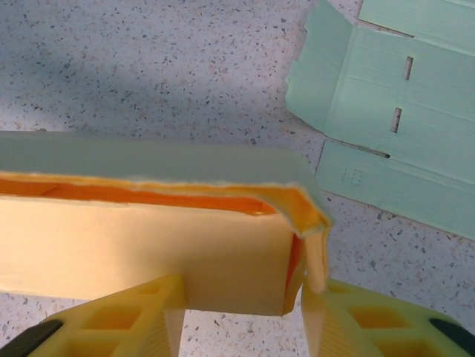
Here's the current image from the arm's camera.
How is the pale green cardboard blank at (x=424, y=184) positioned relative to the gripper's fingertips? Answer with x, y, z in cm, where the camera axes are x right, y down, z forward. (12.5, -3.3, 10.2)
